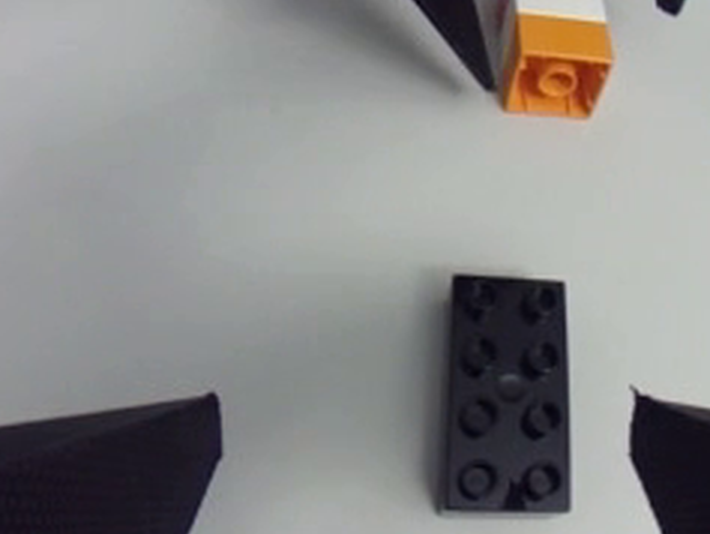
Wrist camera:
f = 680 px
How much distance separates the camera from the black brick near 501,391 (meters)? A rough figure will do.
0.17
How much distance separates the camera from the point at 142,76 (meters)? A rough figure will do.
0.24
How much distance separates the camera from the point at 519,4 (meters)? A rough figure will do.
0.21
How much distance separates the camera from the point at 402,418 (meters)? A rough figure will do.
0.18
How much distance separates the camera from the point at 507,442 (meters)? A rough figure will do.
0.16
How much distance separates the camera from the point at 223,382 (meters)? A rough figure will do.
0.19
